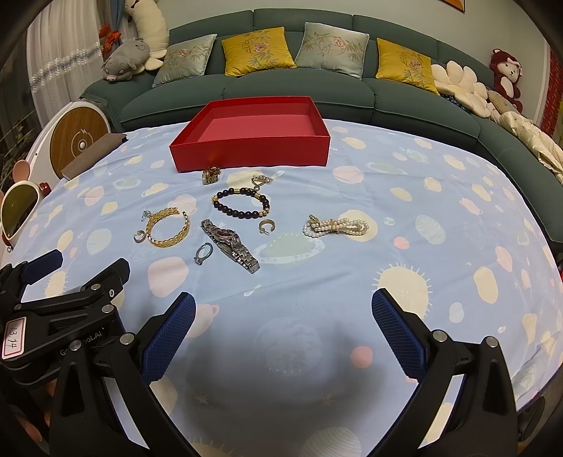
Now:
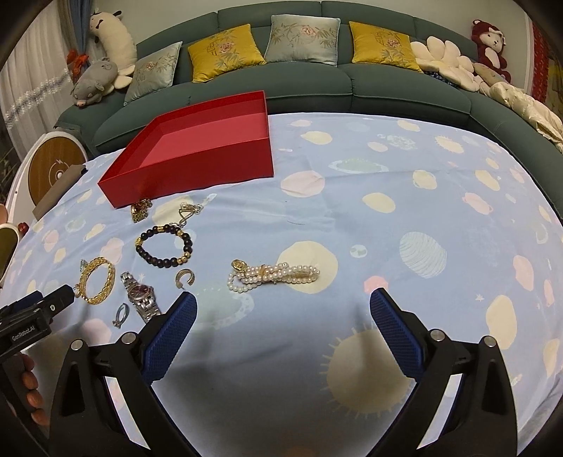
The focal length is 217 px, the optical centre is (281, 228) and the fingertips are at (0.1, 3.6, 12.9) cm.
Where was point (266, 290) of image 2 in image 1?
[332, 237]
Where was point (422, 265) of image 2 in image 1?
[430, 236]
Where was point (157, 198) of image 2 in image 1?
[225, 168]
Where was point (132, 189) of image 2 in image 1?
[202, 157]
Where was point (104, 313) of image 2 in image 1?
[179, 253]
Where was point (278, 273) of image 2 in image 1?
[343, 224]
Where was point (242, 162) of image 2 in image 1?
[304, 152]
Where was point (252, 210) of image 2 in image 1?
[314, 186]
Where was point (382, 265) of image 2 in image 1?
[405, 232]
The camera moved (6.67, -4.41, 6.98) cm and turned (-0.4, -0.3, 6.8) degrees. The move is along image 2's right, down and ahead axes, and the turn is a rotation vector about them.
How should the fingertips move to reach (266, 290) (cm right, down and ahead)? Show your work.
Same point in image 1: (332, 237)
Lens distortion: small
Corrected for the turn = (332, 237) rotated by (0.4, 0.3, -6.8) degrees = (334, 229)
Shift in x = 334 - 266 = 68 px
Pixels from centre = 334 - 281 = 53 px
Depth = (focal length * move right - pixels from centre * move ahead) / shift = (217 * 6.67 - 53 * 6.98) / 68 = (1447.39 - 369.94) / 68 = 1077.45 / 68 = 15.8 cm
Right of the camera ~ -1.1 cm
Down from the camera ~ 4.7 cm
From the fingertips = (right, down, depth) - fingertips = (-1.1, 4.7, 15.8) - (0.1, 3.6, 12.9) = (-1.2, 1.1, 2.9) cm
Would closing now pinch that exact spot? no
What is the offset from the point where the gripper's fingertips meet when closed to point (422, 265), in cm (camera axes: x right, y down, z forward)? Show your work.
Same point in image 1: (430, 236)
Lens distortion: too large to triangulate
Depth ~ 15.0 cm
Right of the camera ~ 11.7 cm
Down from the camera ~ 3.1 cm
From the fingertips = (right, down, depth) - fingertips = (11.7, 3.1, 15.0) - (0.1, 3.6, 12.9) = (11.6, -0.5, 2.1) cm
Would closing now pinch that exact spot? no
